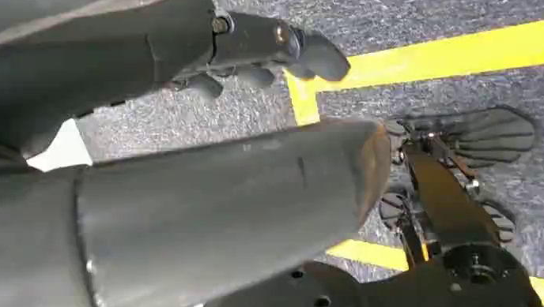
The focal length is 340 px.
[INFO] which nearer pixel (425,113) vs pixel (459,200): Pixel (459,200).
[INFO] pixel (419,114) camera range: 58 centimeters.
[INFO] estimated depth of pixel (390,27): 55 centimeters.
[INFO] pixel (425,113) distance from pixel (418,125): 2 centimeters.
